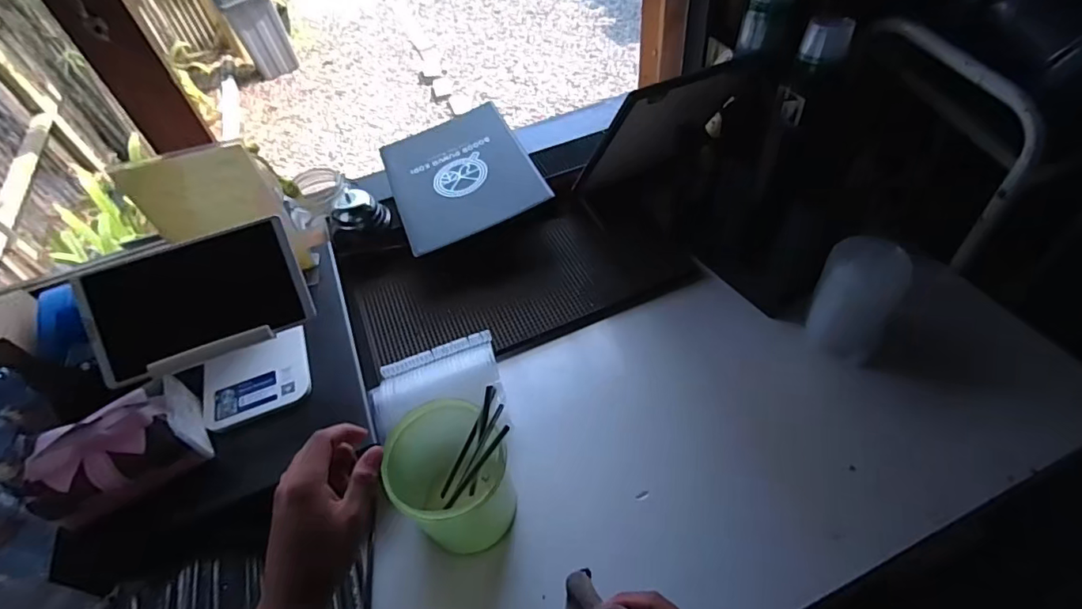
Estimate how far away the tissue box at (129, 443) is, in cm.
53.9
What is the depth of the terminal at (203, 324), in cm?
57.5
